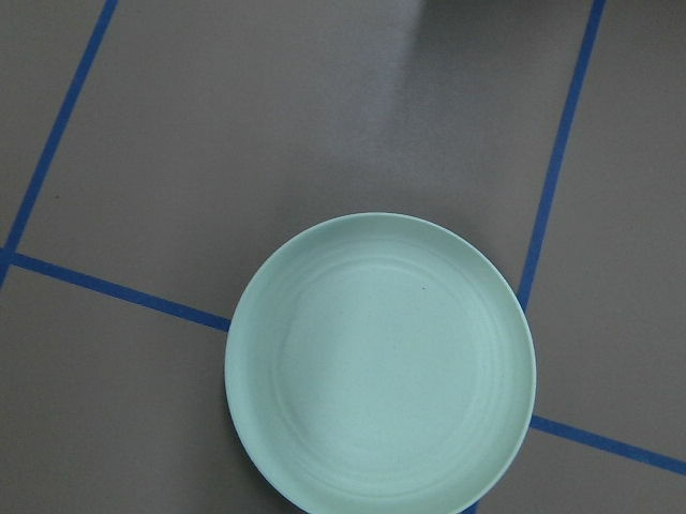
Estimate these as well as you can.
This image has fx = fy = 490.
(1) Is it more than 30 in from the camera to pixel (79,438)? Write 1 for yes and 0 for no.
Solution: 0
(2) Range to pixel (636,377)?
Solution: 15.6 in
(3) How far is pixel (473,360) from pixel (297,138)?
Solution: 9.0 in
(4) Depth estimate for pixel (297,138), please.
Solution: 16.4 in
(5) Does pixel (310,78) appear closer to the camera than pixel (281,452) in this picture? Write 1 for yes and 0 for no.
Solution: 0
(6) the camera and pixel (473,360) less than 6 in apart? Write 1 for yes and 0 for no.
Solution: 0
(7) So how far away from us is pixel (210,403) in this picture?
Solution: 15.1 in
